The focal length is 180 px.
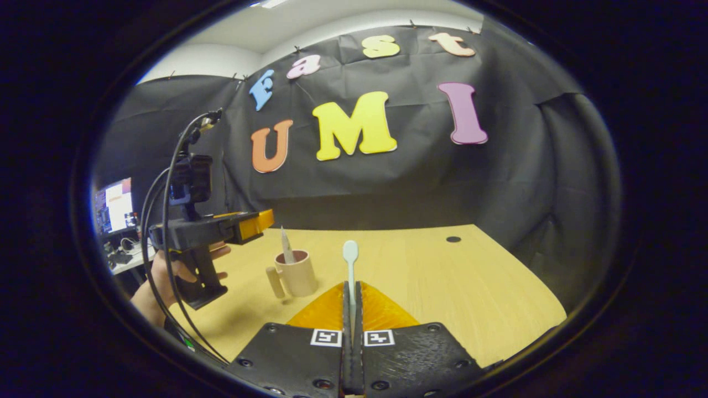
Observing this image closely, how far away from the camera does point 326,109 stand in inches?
28.28

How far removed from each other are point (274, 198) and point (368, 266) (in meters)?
0.626

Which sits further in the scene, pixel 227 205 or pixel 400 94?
pixel 227 205

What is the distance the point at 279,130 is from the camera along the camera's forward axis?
2.670ft

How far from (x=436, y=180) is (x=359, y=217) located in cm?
35.1

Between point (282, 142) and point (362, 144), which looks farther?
point (282, 142)

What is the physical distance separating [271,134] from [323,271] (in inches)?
33.67

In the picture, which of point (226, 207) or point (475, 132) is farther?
point (226, 207)

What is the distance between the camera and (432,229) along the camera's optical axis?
644 mm

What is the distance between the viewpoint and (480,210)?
56.4 cm

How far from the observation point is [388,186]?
664mm

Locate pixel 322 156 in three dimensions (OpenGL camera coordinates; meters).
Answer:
(-0.147, 0.241, -0.744)

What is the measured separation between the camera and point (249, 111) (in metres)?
0.918

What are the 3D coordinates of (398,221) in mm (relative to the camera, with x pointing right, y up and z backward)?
(172, -77, -691)

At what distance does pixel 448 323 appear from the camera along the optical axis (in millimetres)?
198

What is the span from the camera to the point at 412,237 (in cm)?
60.0

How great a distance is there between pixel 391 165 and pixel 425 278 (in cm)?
46.7

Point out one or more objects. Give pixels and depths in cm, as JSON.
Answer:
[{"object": "toothpaste", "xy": [286, 251], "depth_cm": 32.1}, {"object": "cup", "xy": [295, 274], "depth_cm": 30.0}, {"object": "toothbrush", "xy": [350, 257], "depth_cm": 15.5}]
